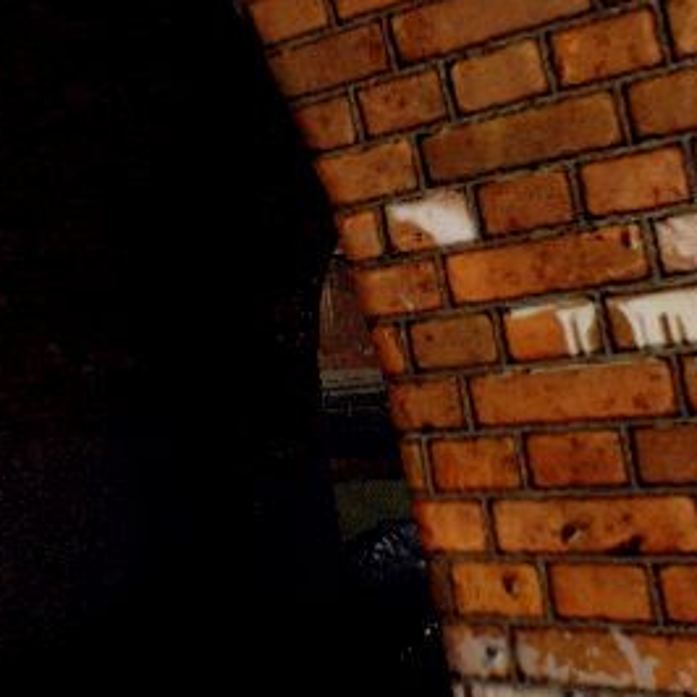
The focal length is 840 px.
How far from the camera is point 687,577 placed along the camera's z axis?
1.18 metres

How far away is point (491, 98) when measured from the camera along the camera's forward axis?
1166mm

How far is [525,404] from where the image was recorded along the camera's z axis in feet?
4.12

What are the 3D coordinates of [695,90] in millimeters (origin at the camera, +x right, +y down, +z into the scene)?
(454, -339, 1035)

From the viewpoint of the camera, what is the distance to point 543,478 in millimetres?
1259

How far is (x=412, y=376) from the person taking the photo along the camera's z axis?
134cm

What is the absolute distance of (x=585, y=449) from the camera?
1.22 meters

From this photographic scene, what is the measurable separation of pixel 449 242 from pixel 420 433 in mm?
307

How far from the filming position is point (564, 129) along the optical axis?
3.71 feet

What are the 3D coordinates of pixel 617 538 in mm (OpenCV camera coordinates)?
(378, 254, 1220)

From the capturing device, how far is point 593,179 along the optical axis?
1129 millimetres

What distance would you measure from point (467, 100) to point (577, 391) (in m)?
0.45

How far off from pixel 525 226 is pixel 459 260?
0.38 feet

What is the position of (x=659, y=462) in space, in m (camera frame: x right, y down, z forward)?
(0.43, 0.15, 1.17)

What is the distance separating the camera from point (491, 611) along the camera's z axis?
1.34 meters
